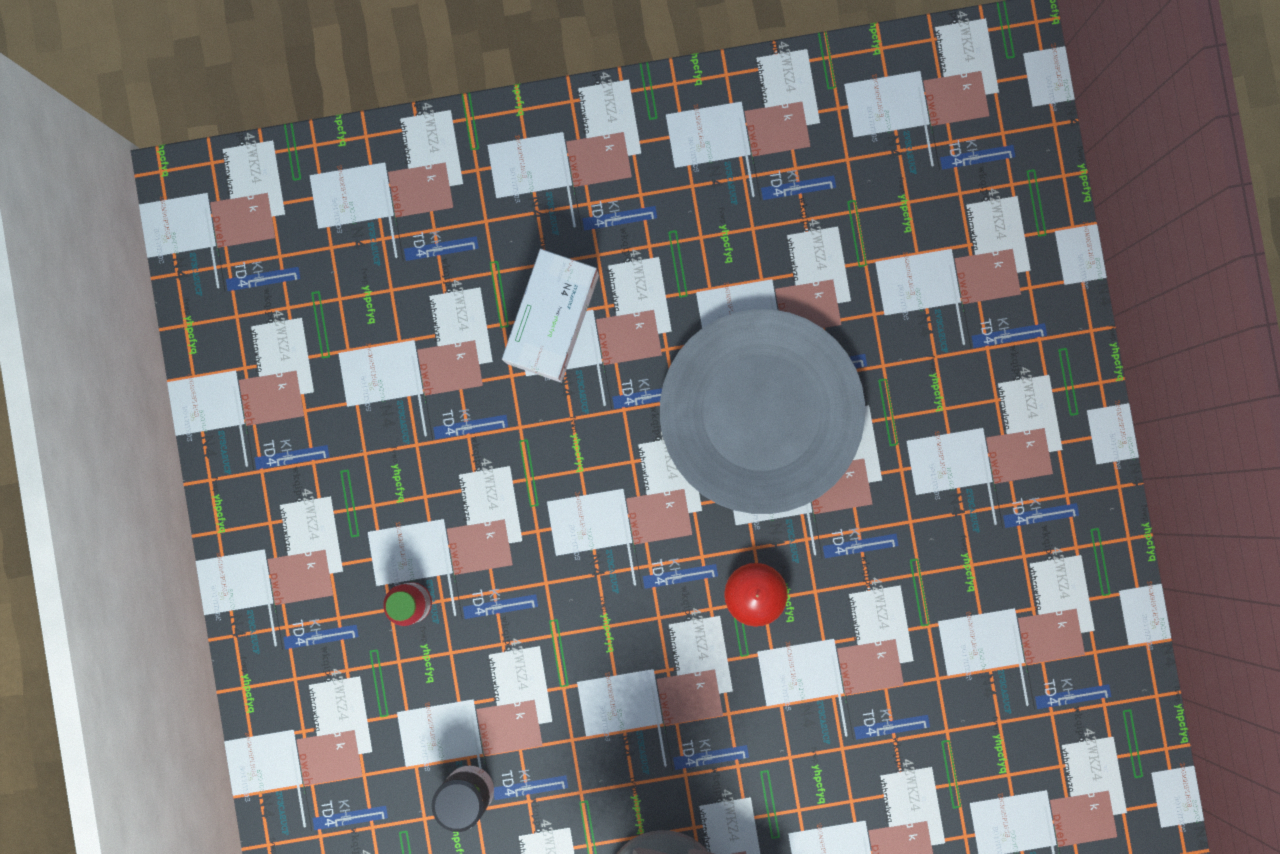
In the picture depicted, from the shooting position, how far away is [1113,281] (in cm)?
231.3

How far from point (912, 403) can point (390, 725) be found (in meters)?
0.664

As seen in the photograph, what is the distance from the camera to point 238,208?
236.4 cm

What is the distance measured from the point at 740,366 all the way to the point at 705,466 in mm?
115

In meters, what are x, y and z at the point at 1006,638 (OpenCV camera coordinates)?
(0.395, 0.228, 2.329)

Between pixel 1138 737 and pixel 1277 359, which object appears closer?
pixel 1277 359

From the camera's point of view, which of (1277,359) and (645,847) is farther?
(645,847)

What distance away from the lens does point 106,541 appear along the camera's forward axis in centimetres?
199.9

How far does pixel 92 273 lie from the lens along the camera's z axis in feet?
6.935

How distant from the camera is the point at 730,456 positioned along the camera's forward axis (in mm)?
2339

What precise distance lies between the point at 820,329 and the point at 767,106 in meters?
0.253

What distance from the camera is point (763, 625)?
2299 millimetres

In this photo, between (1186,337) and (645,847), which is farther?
(645,847)

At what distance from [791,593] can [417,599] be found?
1.322 feet

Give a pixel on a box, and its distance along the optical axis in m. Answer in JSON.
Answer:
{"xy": [550, 315], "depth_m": 2.280}

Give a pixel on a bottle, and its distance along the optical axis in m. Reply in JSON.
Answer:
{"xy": [407, 604], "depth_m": 2.244}

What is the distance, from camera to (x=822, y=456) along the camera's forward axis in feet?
7.646

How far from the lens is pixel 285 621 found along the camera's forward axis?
234.4 cm

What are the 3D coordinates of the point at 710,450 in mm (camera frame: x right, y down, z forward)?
(76, 25, 2337)
